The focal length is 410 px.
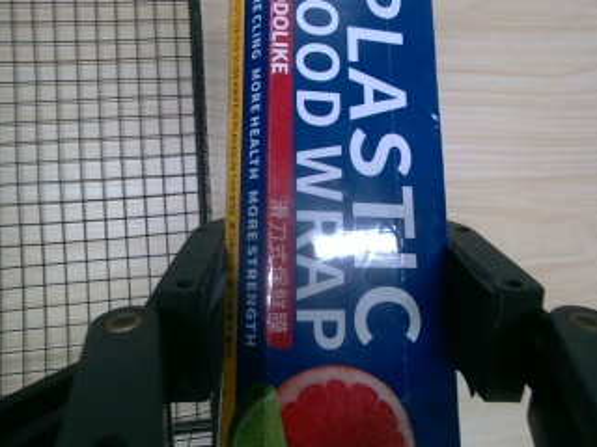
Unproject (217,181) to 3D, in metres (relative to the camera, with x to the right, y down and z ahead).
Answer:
(-0.053, -0.028, 0.265)

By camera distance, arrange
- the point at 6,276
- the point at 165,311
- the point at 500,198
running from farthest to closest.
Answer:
1. the point at 500,198
2. the point at 6,276
3. the point at 165,311

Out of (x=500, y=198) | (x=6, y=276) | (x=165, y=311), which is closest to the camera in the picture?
(x=165, y=311)

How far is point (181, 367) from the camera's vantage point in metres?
0.072

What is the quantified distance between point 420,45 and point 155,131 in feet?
0.691

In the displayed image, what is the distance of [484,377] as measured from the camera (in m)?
0.074

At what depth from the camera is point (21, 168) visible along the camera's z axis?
250mm

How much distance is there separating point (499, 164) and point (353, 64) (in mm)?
247

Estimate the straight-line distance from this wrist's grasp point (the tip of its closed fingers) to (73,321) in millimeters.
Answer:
208

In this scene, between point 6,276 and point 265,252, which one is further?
point 6,276

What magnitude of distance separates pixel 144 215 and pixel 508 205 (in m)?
0.253

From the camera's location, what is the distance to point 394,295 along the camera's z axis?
0.078 meters

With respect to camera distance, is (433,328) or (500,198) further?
(500,198)

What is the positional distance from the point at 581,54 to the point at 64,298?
16.00 inches

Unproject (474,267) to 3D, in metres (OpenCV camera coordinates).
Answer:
(0.033, 0.008, 0.077)

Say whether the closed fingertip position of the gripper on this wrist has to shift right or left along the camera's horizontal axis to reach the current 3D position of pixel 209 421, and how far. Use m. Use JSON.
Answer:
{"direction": "left", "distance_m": 0.062}

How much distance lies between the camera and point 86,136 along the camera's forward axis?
0.841 ft

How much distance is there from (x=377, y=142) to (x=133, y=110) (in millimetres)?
224

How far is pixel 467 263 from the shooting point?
78mm

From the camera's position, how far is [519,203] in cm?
29.6

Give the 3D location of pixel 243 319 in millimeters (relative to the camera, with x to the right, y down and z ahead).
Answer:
(-10, 18, 75)

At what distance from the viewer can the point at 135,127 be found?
261mm

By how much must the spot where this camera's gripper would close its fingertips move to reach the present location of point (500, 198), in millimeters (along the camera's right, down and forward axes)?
(139, -26, 180)

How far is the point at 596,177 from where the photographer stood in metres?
0.306

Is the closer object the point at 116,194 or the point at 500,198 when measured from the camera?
the point at 116,194

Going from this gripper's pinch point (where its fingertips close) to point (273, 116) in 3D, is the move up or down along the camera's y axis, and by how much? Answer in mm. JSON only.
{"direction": "up", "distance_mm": 29}

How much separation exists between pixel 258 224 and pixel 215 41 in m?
0.234
